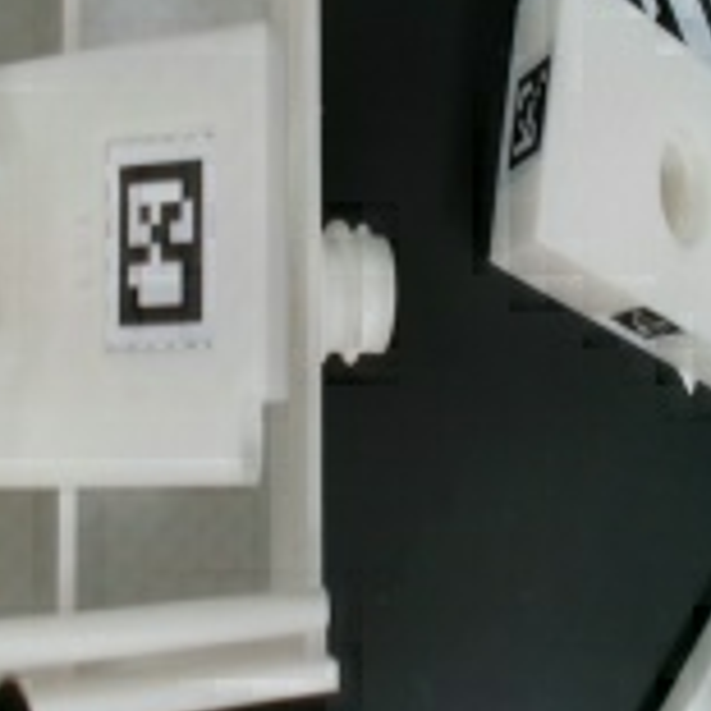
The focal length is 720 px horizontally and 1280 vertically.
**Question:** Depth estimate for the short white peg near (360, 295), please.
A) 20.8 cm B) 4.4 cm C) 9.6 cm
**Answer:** A

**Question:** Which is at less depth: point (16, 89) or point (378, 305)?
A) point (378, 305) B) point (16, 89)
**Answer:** B

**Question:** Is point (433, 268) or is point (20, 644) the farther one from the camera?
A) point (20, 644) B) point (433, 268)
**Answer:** B

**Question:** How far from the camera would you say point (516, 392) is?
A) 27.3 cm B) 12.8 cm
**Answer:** A

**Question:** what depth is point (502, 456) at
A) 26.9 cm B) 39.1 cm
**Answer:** A

